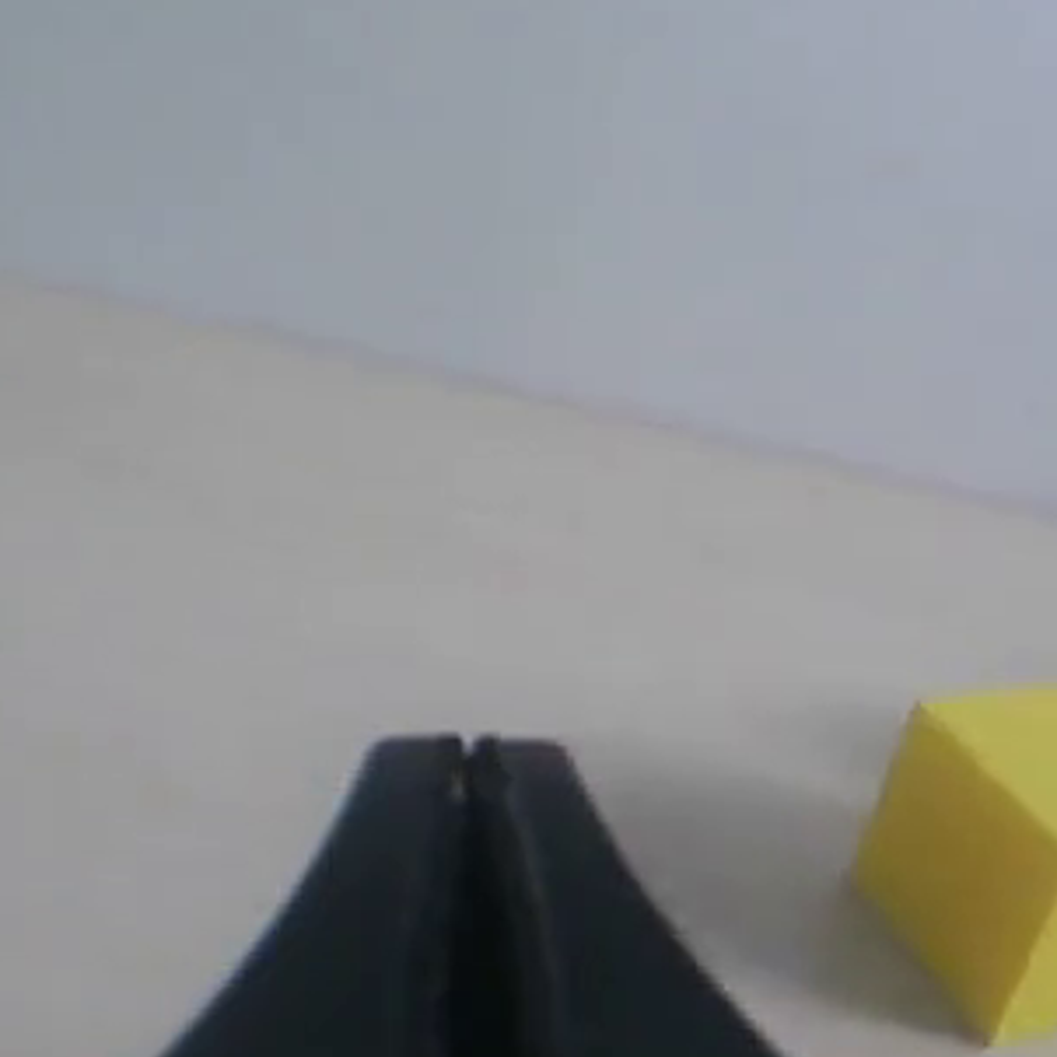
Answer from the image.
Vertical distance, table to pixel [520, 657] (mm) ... 0
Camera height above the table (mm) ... 288
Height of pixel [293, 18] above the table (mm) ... 129
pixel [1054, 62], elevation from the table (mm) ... 177
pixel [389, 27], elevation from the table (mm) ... 134
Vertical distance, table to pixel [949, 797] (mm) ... 46
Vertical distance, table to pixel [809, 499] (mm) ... 0
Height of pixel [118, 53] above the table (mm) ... 101
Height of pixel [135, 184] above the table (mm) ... 51
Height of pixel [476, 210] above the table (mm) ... 72
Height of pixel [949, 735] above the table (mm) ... 60
